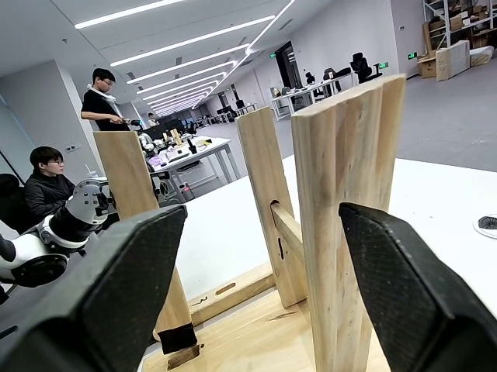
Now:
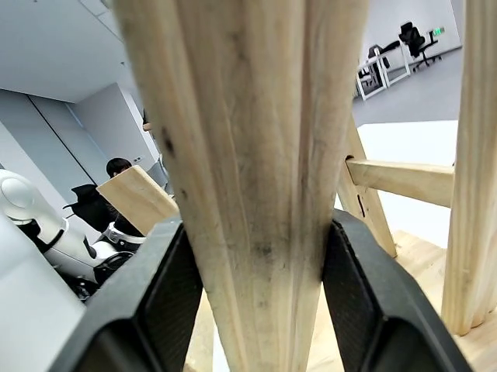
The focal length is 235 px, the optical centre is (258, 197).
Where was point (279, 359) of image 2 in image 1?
out of view
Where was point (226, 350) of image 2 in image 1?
out of view
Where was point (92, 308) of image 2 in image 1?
on the gripper
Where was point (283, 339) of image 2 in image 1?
out of view
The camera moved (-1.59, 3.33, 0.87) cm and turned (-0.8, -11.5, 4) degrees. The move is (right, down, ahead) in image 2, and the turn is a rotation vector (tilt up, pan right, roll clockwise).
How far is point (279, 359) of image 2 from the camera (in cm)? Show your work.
Match in image 1: out of view, so can't triangulate
Depth by eye ≈ 10.3 cm
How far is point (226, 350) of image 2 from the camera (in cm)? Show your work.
Match in image 1: out of view, so can't triangulate
Depth by eye ≈ 10.4 cm
